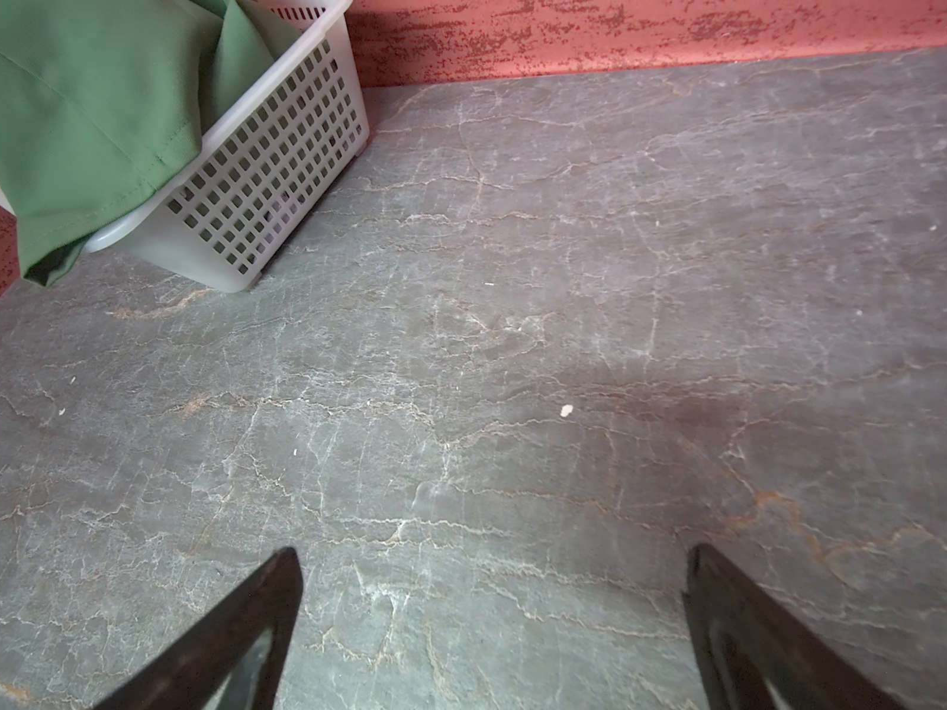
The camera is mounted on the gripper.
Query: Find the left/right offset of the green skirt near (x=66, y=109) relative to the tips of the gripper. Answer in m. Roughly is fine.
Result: 0.25m left, more or less.
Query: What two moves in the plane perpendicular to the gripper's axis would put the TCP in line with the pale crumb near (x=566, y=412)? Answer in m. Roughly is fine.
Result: It's 0.04m right and 0.04m down.
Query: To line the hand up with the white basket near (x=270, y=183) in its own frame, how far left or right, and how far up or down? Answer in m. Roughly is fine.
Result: The gripper should go 0.17m left and 0.06m up.
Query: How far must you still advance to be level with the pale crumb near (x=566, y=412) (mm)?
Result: Roughly 117mm.
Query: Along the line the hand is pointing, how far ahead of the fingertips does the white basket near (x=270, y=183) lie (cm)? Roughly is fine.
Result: The white basket near (x=270, y=183) is 26cm ahead.
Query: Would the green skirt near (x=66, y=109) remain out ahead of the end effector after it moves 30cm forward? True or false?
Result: false
